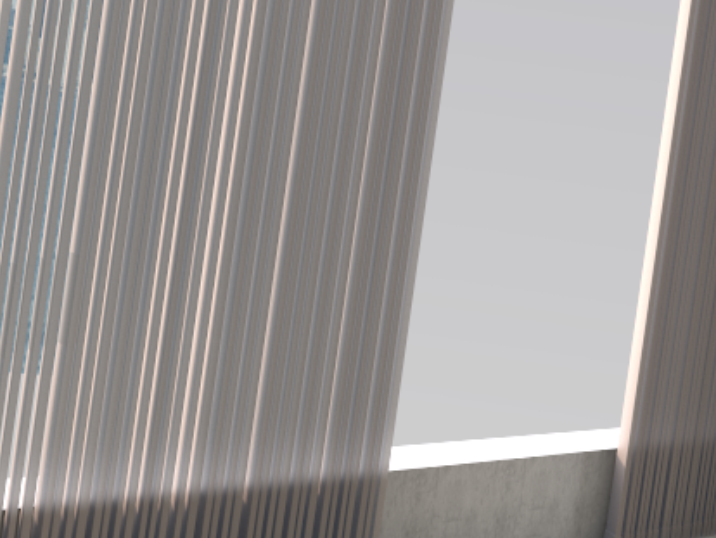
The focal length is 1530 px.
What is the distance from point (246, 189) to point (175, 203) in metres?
0.19

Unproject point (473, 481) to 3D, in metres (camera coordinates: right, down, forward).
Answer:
(0.28, 0.51, 3.74)

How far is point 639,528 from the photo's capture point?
416 cm

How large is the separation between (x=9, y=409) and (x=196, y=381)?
0.41m

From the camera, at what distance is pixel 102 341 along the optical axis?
280 centimetres

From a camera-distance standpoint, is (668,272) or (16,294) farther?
(668,272)

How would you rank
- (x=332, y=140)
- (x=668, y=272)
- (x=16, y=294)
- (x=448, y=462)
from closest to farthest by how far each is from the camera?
(x=16, y=294)
(x=332, y=140)
(x=448, y=462)
(x=668, y=272)

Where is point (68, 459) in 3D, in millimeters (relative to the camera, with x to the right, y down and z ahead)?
(-512, 335, 2782)

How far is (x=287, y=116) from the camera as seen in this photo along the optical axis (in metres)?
3.02

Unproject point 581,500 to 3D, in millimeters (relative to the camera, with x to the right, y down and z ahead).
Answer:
(593, 611, 4084)

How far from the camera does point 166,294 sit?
115 inches

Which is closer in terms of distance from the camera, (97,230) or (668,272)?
(97,230)

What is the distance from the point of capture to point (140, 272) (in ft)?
9.28

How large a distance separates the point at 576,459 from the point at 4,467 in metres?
1.79

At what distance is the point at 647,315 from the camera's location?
4039mm

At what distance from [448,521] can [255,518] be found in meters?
0.72

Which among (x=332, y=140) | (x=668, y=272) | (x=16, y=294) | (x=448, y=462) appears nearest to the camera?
(x=16, y=294)

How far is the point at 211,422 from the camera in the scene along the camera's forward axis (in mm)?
3044

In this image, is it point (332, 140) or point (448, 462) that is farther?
point (448, 462)

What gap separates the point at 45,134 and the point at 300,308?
71cm

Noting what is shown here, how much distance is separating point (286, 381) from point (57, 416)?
547 mm

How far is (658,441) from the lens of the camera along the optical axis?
4188 mm

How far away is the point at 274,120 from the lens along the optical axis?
9.97 feet
